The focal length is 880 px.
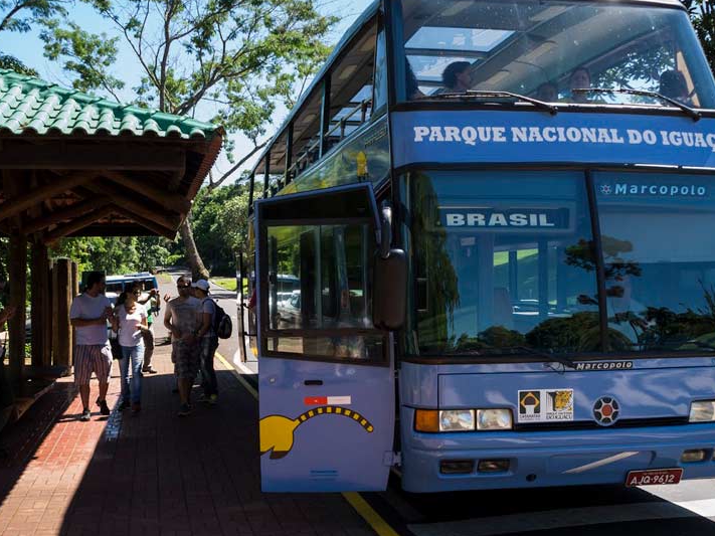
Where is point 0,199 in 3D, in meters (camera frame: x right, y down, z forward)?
(-5.37, -1.03, 13.15)

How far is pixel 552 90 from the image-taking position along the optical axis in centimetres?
647

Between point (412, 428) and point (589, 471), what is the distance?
122 centimetres

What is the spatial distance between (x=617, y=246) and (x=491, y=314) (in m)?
1.00

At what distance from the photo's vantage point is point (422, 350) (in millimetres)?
5836

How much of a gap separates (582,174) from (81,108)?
4820 mm

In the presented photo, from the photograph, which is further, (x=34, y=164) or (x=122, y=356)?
(x=122, y=356)

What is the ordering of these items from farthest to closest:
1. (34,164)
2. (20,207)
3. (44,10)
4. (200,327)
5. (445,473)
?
(44,10) → (200,327) → (20,207) → (34,164) → (445,473)

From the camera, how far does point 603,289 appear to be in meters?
5.97

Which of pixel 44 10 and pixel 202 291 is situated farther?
pixel 44 10

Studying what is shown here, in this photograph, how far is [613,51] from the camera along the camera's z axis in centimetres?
680

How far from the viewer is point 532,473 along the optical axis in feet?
19.3

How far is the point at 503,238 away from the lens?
234 inches

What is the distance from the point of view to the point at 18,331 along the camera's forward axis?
41.4 feet

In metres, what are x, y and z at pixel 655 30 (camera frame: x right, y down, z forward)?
(2.30, -1.83, 6.85)

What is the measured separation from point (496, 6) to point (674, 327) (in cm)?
273

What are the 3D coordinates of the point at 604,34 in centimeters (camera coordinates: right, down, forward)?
(190, -179, 680)

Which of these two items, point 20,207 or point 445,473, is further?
point 20,207

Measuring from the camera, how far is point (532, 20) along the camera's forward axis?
6.72m

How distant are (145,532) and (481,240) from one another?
317 cm

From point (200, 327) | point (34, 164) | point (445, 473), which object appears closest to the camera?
point (445, 473)

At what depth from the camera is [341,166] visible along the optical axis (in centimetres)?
796

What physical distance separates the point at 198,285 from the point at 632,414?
7002 mm
